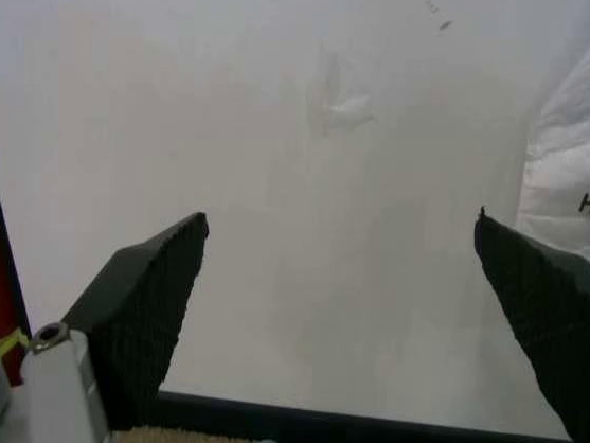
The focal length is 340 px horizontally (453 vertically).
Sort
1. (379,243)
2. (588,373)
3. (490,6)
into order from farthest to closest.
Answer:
(379,243) > (490,6) > (588,373)

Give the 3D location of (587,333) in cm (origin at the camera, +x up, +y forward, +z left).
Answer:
(-1.9, 7.4, -6.7)

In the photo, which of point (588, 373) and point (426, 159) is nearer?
point (588, 373)

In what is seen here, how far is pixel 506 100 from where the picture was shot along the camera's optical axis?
0.359 metres

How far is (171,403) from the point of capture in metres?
0.510

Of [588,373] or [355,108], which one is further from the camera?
[355,108]

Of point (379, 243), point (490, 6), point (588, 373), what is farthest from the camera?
point (379, 243)

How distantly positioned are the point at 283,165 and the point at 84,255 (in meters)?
0.288

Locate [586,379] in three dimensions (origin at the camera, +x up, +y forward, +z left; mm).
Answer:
(-27, 75, -67)

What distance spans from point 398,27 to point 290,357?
0.337m

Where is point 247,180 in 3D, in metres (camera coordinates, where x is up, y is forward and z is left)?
(0.037, 0.414, 0.056)

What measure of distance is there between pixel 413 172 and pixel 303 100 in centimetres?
14.1

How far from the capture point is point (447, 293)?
16.65 inches

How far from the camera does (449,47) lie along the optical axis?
1.157 feet

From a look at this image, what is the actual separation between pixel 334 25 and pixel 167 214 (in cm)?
26.1

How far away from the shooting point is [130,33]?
38.2 cm

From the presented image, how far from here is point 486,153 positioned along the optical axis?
375 millimetres

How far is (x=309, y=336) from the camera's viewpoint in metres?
0.461

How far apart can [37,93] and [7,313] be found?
26.3 centimetres

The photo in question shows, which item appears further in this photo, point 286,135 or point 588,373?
point 286,135

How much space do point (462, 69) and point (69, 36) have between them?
1.419ft

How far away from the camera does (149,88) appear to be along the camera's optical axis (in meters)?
0.397

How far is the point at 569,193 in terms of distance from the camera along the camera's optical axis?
342 mm
